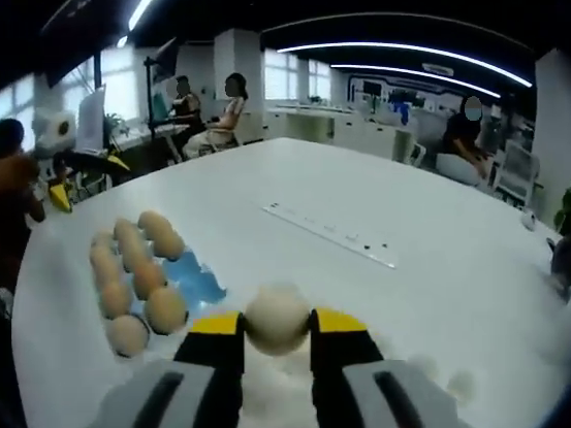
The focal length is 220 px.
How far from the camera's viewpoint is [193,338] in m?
0.07

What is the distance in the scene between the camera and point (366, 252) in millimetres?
309

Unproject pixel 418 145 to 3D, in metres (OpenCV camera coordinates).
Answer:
(1.205, -0.605, 1.618)

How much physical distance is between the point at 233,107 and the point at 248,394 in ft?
7.55

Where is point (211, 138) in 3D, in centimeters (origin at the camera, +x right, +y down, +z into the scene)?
(-76.5, -77.9, 205.3)

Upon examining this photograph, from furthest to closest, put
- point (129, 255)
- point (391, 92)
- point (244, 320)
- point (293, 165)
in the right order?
point (391, 92) > point (293, 165) > point (129, 255) > point (244, 320)

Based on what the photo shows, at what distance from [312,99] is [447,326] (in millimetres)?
6353

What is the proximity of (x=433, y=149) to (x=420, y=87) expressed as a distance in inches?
158.04

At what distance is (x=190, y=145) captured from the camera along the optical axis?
6.630 feet

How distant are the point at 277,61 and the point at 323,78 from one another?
1610 mm

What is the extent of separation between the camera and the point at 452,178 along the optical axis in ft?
4.44

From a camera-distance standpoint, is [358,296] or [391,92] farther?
[391,92]

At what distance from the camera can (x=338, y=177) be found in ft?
1.88

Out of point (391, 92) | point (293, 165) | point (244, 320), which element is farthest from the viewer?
point (391, 92)

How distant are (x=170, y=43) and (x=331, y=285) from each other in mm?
1917

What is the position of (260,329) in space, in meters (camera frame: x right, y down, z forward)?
(-0.012, 0.058, 0.098)

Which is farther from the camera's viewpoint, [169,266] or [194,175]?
[194,175]

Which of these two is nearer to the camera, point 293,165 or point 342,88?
point 293,165

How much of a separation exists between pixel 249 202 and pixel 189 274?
23.3cm

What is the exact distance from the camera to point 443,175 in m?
1.47

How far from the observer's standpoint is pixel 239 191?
49.5 cm

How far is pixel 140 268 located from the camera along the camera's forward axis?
0.20m

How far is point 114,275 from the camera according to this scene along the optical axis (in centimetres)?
18.5
